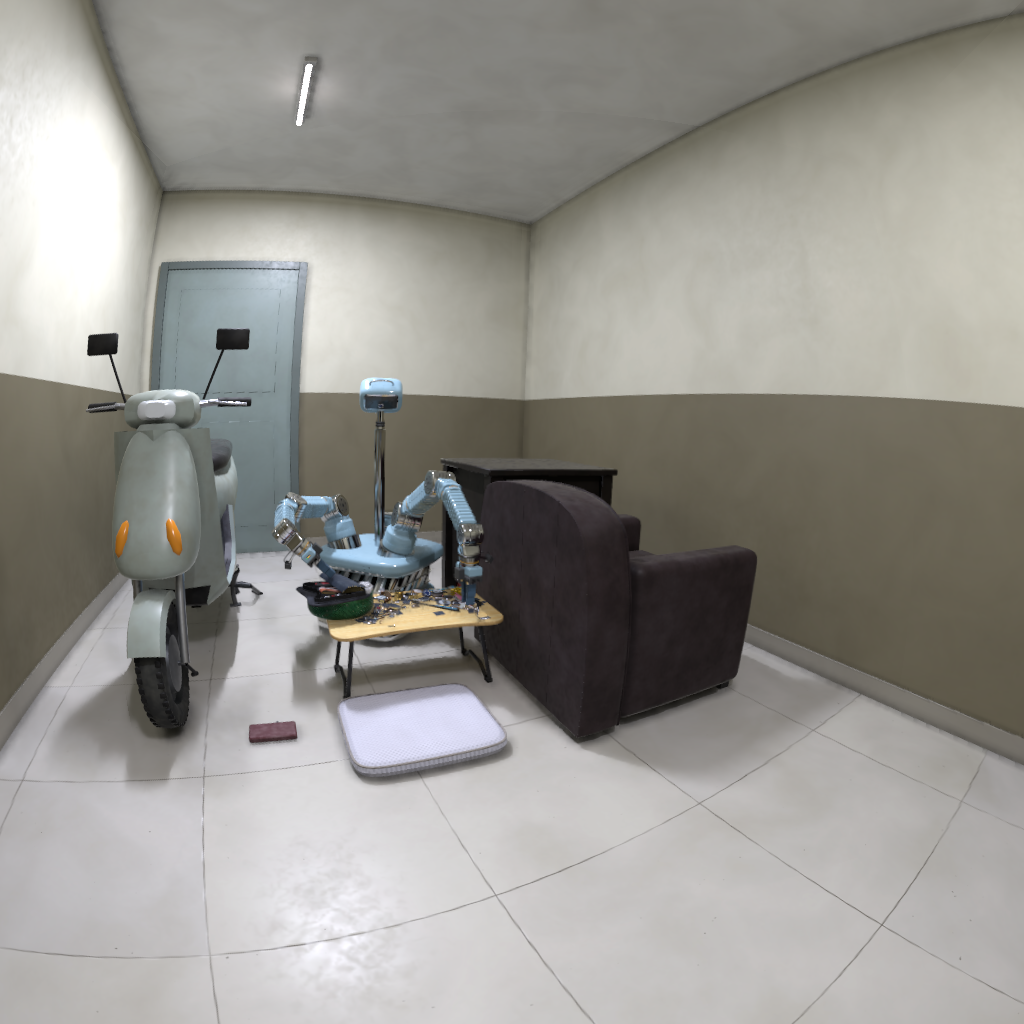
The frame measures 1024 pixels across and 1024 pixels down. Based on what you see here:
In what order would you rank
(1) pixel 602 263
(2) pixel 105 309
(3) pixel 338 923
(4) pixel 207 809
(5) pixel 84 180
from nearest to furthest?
(3) pixel 338 923
(4) pixel 207 809
(5) pixel 84 180
(2) pixel 105 309
(1) pixel 602 263

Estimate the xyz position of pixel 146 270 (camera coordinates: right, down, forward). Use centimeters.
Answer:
(-253.0, -167.1, 262.8)

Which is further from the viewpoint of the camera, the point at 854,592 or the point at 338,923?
the point at 854,592

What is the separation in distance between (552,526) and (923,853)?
1427 millimetres

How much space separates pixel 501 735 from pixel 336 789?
1.656ft

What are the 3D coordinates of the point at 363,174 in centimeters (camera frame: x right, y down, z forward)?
(-102.3, -232.6, 289.2)

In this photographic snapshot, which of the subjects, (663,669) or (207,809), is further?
(663,669)

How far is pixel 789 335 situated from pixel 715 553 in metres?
1.075

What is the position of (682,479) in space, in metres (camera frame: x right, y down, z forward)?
(0.892, -0.170, 2.572)

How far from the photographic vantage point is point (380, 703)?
152.3 centimetres

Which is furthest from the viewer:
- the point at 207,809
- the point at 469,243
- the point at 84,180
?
the point at 469,243

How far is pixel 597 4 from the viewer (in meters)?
1.285

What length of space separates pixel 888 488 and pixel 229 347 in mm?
2415

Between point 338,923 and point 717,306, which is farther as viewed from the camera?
point 717,306

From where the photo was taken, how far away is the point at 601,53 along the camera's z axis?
1616 mm

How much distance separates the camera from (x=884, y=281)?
1438 millimetres

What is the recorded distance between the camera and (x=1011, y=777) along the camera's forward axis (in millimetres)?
909

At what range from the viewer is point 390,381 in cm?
210.0

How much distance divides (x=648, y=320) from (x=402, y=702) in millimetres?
2367

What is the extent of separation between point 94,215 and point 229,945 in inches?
112.80

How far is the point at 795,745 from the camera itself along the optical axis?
135.0 cm

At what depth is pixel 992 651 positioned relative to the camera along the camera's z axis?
113.1cm

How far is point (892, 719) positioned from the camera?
140.1 cm
